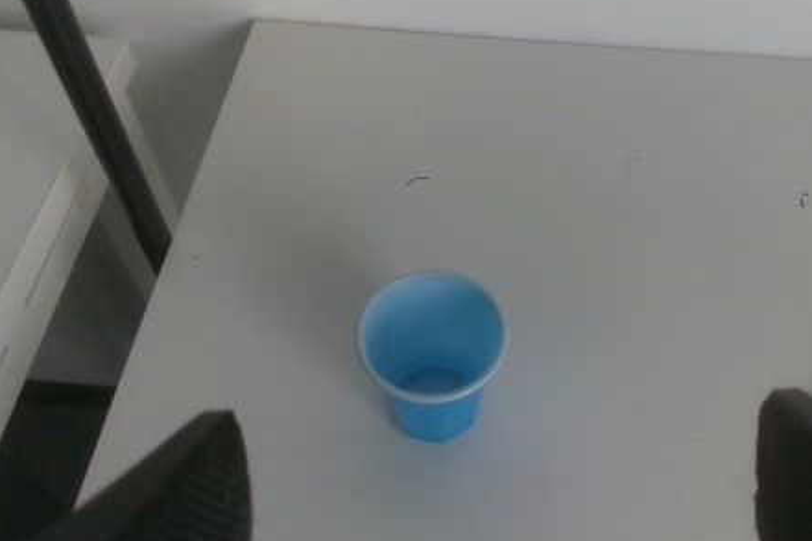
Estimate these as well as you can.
the dark pole left-right offset relative to the gripper	203mm left
claw tip to the cup distance	351mm
the dark pole forward distance from tips along the gripper's axis	323mm
